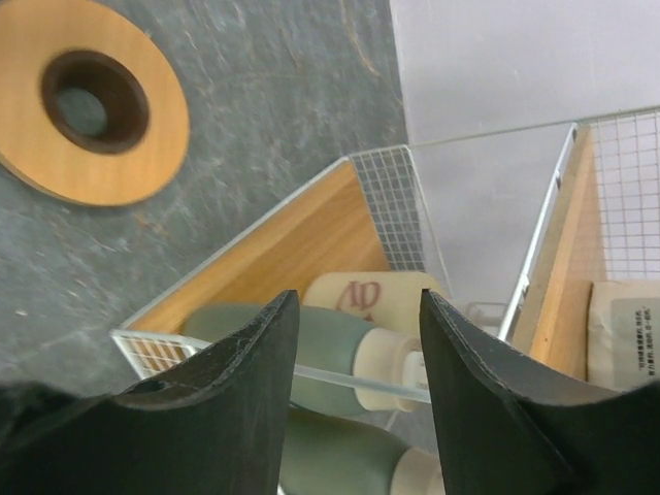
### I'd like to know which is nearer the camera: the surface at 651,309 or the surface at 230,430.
The surface at 230,430, I think.

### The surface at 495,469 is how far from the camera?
Maybe 64 millimeters.

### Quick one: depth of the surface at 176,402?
62 millimeters.

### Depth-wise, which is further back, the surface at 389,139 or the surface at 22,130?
Farther: the surface at 389,139

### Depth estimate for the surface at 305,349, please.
Roughly 255 millimeters from the viewpoint.

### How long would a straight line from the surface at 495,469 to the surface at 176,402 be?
~47 millimeters

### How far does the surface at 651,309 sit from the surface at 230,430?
~286 millimeters

